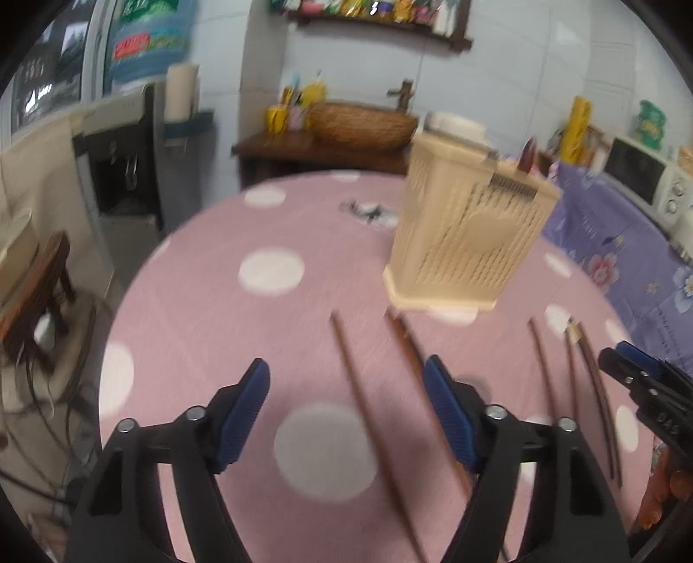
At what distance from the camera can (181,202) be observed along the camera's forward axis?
2.441ft

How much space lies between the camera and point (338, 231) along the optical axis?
0.349 m

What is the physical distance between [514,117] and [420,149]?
1.234 meters

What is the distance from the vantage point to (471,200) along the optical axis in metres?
0.181

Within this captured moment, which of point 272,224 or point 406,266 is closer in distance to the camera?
point 406,266

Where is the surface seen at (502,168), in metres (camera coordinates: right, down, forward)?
(0.117, -0.092, 0.160)

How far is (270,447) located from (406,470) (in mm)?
92

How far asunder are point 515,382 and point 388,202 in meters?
0.356

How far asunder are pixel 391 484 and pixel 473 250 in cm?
19.8

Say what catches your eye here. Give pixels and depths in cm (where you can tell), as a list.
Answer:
- chopstick (364, 411): 17.6 cm
- microwave (641, 173)
- holder (468, 229): 20.0 cm

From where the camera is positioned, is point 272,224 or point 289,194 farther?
point 289,194

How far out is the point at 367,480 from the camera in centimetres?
13.9

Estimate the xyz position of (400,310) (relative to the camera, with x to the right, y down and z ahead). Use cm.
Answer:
(5.2, 1.9, 25.7)

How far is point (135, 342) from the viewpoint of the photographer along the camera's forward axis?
0.179 m

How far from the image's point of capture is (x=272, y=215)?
0.361 metres

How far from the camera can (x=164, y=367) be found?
6.70 inches

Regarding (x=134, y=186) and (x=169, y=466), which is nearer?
(x=169, y=466)

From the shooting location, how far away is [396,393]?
0.190 meters
